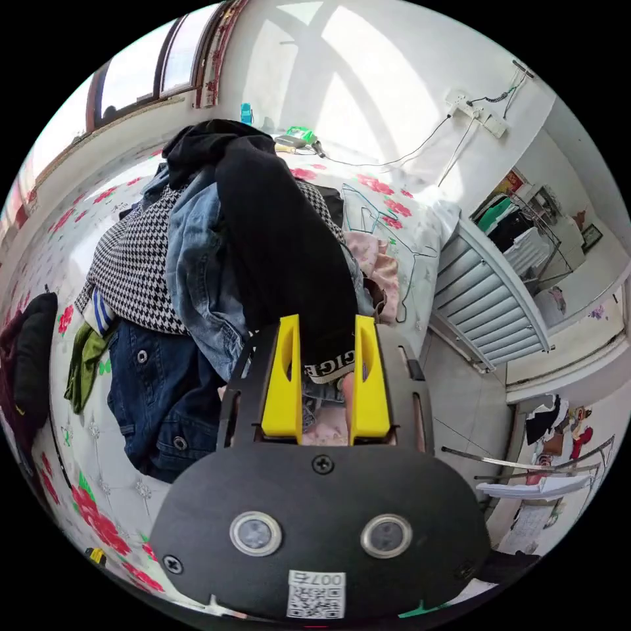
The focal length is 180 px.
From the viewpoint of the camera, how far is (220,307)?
246 millimetres

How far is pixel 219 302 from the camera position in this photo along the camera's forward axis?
0.247 metres
